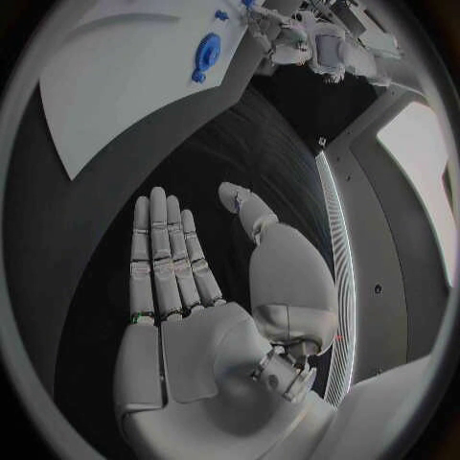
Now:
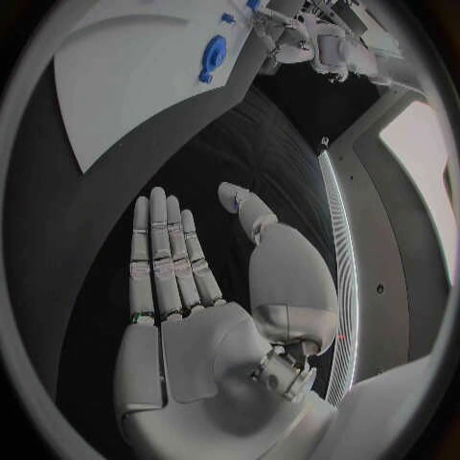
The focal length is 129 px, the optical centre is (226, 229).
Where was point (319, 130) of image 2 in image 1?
[316, 131]
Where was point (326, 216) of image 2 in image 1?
[323, 216]
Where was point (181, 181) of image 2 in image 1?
[177, 182]
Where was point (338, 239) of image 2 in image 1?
[336, 239]
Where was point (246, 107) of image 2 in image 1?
[243, 108]
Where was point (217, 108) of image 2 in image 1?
[212, 108]
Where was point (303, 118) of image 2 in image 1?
[300, 119]
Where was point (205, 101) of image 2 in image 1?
[200, 101]
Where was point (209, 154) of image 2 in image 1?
[205, 155]
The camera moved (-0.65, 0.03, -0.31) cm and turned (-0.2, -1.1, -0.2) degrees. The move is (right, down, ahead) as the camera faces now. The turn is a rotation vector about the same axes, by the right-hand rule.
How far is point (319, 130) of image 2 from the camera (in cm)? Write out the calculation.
Same point in image 1: (316, 131)
Lens distortion: too large to triangulate
Depth by eye ≈ 214.2 cm
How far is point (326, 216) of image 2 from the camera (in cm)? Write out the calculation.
Same point in image 1: (323, 216)
Lens distortion: too large to triangulate
Depth by eye ≈ 146.0 cm
